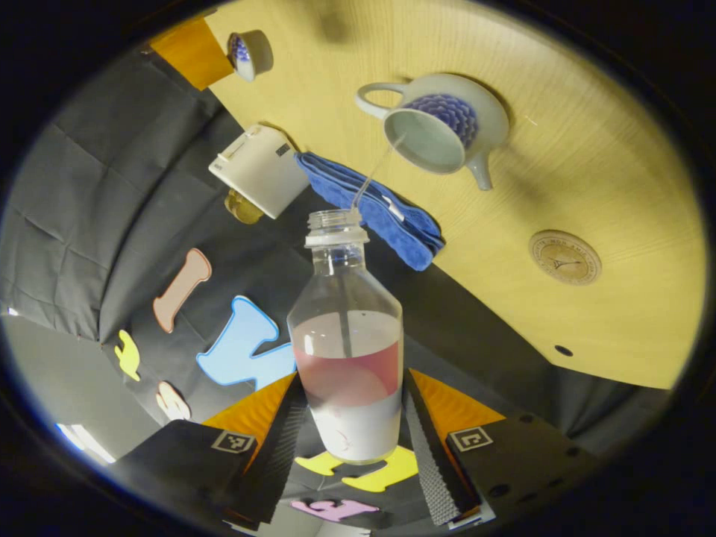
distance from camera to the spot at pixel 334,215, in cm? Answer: Somewhere near 10.6 cm.
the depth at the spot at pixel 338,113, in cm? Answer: The depth is 26.8 cm.
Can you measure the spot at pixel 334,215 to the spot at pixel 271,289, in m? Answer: About 0.513 m, straight-line.
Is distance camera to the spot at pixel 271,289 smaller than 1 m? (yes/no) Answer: yes
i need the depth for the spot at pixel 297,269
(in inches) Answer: Around 22.4 in.
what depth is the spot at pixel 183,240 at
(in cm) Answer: It's 63.3 cm away.
